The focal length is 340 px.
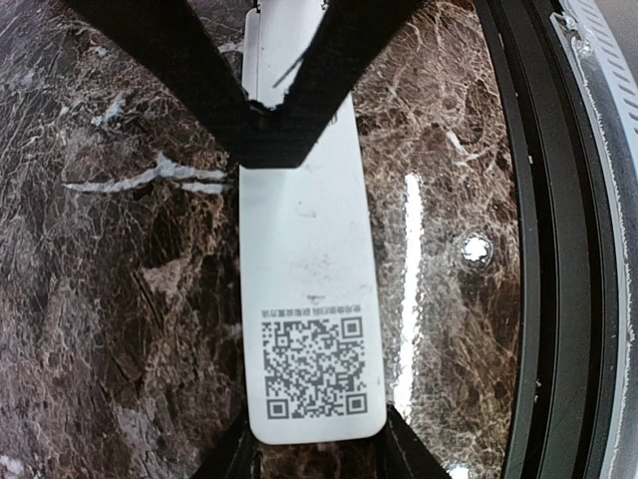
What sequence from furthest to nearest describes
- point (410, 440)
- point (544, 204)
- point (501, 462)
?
point (544, 204) > point (501, 462) > point (410, 440)

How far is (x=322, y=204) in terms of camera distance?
9.1 cm

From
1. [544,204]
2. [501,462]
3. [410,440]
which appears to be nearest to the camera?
[410,440]

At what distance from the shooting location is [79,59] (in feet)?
0.43

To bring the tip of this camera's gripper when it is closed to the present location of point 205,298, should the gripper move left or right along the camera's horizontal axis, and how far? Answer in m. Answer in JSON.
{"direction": "left", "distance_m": 0.036}

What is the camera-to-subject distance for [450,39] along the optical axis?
0.14m

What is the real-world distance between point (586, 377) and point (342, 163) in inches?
5.05

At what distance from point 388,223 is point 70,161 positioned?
0.13 m

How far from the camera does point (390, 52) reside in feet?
0.43

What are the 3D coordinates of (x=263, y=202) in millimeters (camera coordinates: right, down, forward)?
(-13, -10, 91)

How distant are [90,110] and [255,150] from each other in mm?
108

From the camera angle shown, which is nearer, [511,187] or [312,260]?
[312,260]

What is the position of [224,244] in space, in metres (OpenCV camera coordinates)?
(-0.028, 0.001, 0.110)

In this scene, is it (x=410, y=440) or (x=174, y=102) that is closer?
(x=410, y=440)

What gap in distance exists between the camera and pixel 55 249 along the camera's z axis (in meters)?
0.11

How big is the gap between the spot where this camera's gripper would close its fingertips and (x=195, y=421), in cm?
4.0

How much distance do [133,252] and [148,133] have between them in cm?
4.8

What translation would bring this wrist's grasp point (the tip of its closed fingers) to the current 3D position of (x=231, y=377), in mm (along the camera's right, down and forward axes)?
(-27, -11, 7)

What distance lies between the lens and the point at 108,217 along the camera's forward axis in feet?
0.36

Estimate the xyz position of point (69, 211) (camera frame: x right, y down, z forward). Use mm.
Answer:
(-95, -12, 112)

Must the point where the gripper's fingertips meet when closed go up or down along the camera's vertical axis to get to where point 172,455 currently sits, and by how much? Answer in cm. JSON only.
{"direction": "down", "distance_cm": 1.7}

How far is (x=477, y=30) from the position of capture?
0.14 metres

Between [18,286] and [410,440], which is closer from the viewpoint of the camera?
[410,440]

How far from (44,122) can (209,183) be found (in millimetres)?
99

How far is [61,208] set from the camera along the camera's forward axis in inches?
4.40

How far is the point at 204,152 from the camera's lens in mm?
118
